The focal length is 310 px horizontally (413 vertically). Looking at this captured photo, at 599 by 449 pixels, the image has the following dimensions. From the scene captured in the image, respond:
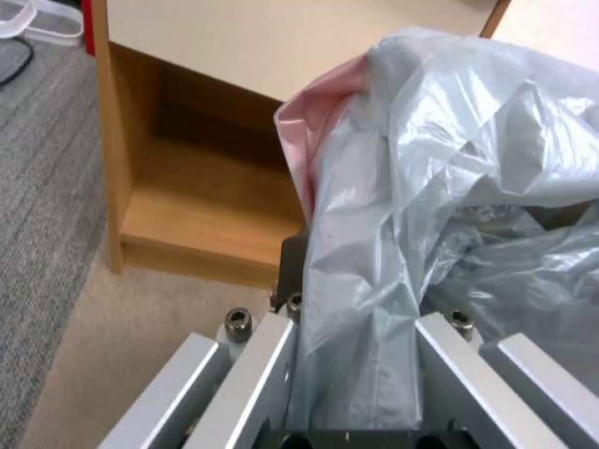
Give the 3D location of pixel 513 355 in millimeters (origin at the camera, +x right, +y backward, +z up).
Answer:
(55, -77, -25)

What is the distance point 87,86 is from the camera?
67.3cm

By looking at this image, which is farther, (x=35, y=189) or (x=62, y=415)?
(x=35, y=189)

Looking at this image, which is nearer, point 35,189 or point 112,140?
point 112,140

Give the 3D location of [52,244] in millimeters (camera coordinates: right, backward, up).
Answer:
(-369, -451, -23)

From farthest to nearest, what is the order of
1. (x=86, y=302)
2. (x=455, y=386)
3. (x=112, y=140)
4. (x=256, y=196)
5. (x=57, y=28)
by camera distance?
(x=57, y=28), (x=256, y=196), (x=86, y=302), (x=112, y=140), (x=455, y=386)

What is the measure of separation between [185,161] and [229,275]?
6.99 inches

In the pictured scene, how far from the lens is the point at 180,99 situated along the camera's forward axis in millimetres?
628

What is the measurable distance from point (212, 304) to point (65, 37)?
0.652 m

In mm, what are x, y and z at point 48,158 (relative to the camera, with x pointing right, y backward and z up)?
(-443, -534, 88)

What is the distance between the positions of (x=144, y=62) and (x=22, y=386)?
1.098 ft

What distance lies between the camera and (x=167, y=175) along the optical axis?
50.7cm

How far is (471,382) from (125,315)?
465 mm

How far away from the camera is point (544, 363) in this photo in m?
0.075

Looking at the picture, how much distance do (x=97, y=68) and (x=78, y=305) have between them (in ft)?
0.837

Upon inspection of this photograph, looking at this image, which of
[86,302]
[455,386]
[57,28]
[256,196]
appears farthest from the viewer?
[57,28]

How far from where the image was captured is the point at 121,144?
0.378m

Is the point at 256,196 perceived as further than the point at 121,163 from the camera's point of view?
Yes

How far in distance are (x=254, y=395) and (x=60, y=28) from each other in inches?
38.42

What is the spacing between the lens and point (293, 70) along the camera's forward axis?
0.319 metres

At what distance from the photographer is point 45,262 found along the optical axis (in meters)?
0.434

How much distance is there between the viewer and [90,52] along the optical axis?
737 mm

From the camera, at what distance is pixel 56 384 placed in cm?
36.0
